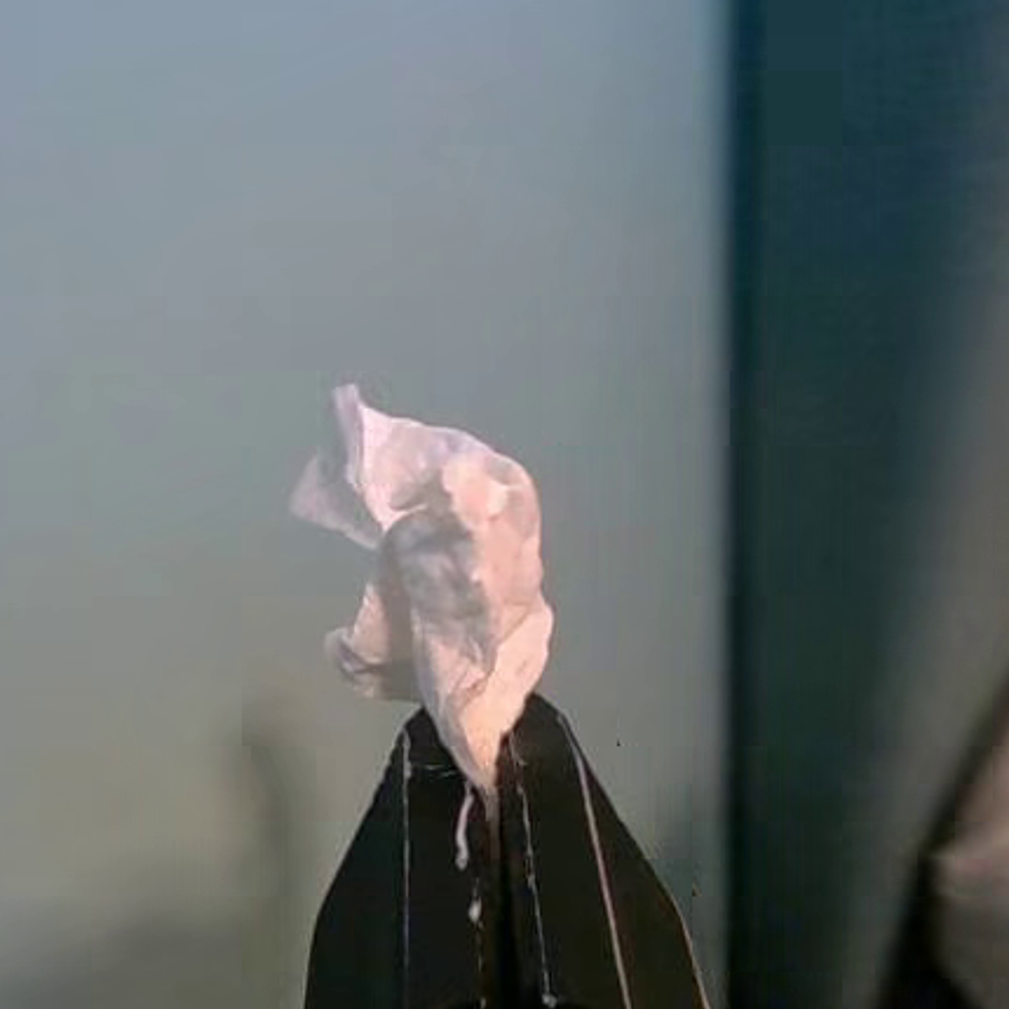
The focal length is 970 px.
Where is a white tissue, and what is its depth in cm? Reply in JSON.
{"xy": [451, 627], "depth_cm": 9.1}
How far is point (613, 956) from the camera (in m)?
0.071
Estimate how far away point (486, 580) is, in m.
0.089
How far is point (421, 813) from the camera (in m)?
0.085
